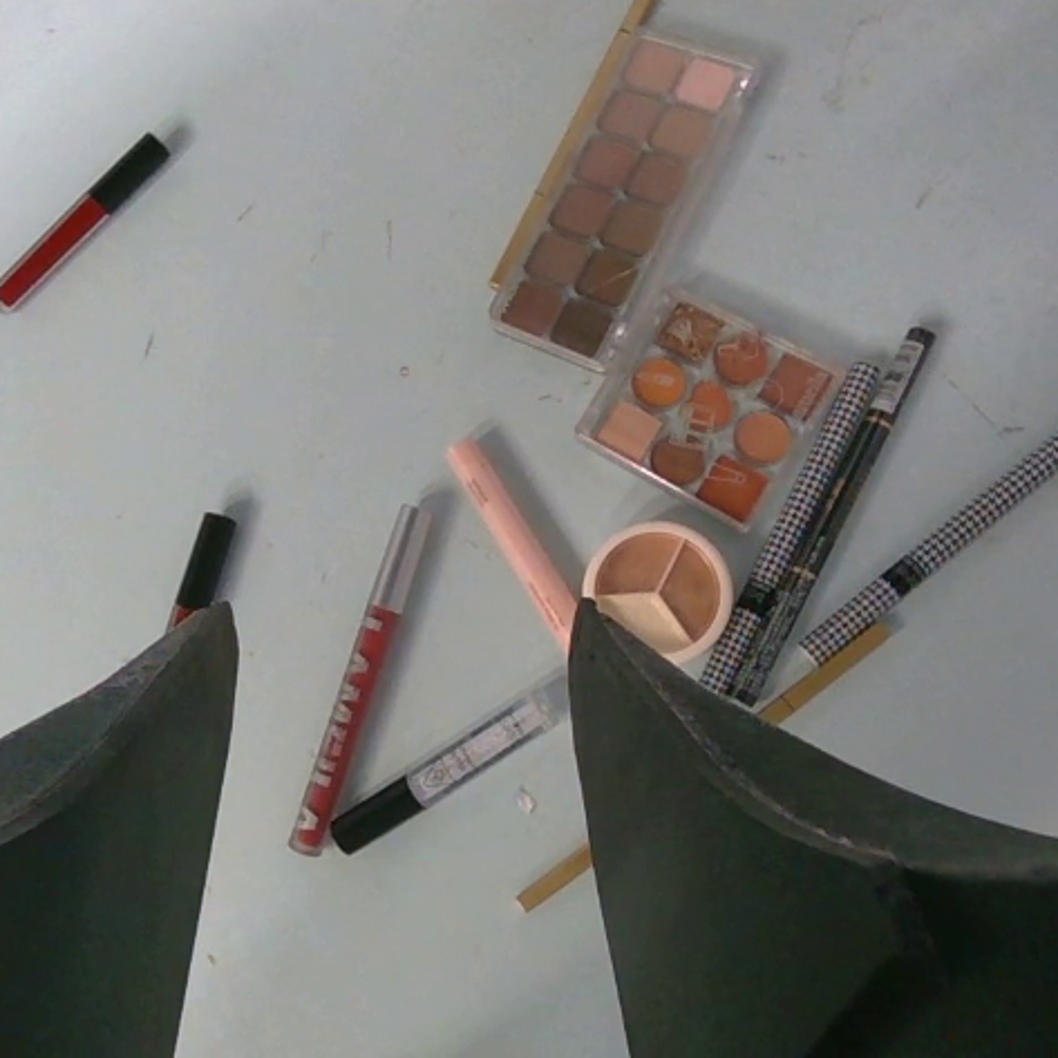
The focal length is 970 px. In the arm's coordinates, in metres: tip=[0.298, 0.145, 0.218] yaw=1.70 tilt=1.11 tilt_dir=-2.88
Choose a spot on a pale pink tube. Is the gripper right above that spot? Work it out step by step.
Pale pink tube: at (549, 589)
Spot straight below the gripper: (549, 681)
Gap right in the image: about 0.002 m
Gap up in the image: about 0.031 m
Image right, in the arm's axes = (cos(yaw), sin(yaw)) = (cos(1.70), sin(1.70)) = (-0.129, 0.992)
Image up, in the arm's axes = (-sin(yaw), cos(yaw)) = (-0.992, -0.129)
Move = gap right * image right + gap up * image up = 0.002 * (-0.129, 0.992) + 0.031 * (-0.992, -0.129) = (-0.031, -0.002) m
Goal = tip + move = (0.298, 0.145) + (-0.031, -0.002) = (0.267, 0.143) m
Distance to move = sqrt((-0.031)^2 + (-0.002)^2) = 0.031 m
Lined up (within 0.02 m)? 0.031 >= 0.02, so no
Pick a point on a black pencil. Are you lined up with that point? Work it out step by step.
Black pencil: at (857, 464)
Spot straight below the gripper: (549, 681)
Gap right in the image: about 0.107 m
Gap up in the image: about 0.071 m
Image right, in the arm's axes = (cos(yaw), sin(yaw)) = (cos(1.70), sin(1.70)) = (-0.129, 0.992)
Image up, in the arm's axes = (-sin(yaw), cos(yaw)) = (-0.992, -0.129)
Move = gap right * image right + gap up * image up = 0.107 * (-0.129, 0.992) + 0.071 * (-0.992, -0.129) = (-0.084, 0.097) m
Goal = tip + move = (0.298, 0.145) + (-0.084, 0.097) = (0.214, 0.242) m
Distance to move = sqrt((-0.084)^2 + 0.097^2) = 0.128 m
Lined up (within 0.02 m)? 0.128 >= 0.02, so no
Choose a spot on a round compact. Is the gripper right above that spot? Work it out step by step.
Round compact: at (660, 587)
Spot straight below the gripper: (549, 681)
Gap right in the image: about 0.040 m
Gap up in the image: about 0.031 m
Image right, in the arm's axes = (cos(yaw), sin(yaw)) = (cos(1.70), sin(1.70)) = (-0.129, 0.992)
Image up, in the arm's axes = (-sin(yaw), cos(yaw)) = (-0.992, -0.129)
Move = gap right * image right + gap up * image up = 0.040 * (-0.129, 0.992) + 0.031 * (-0.992, -0.129) = (-0.036, 0.036) m
Goal = tip + move = (0.298, 0.145) + (-0.036, 0.036) = (0.262, 0.181) m
Distance to move = sqrt((-0.036)^2 + 0.036^2) = 0.051 m
Lined up (within 0.02 m)? 0.051 >= 0.02, so no
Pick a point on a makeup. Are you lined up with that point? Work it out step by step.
Makeup: at (146, 157)
Spot straight below the gripper: (549, 681)
Gap right in the image: about -0.167 m
Gap up in the image: about 0.226 m
Image right, in the arm's axes = (cos(yaw), sin(yaw)) = (cos(1.70), sin(1.70)) = (-0.129, 0.992)
Image up, in the arm's axes = (-sin(yaw), cos(yaw)) = (-0.992, -0.129)
Move = gap right * image right + gap up * image up = -0.167 * (-0.129, 0.992) + 0.226 * (-0.992, -0.129) = (-0.203, -0.195) m
Goal = tip + move = (0.298, 0.145) + (-0.203, -0.195) = (0.095, -0.050) m
Distance to move = sqrt((-0.203)^2 + (-0.195)^2) = 0.281 m
Lined up (within 0.02 m)? 0.281 >= 0.02, so no
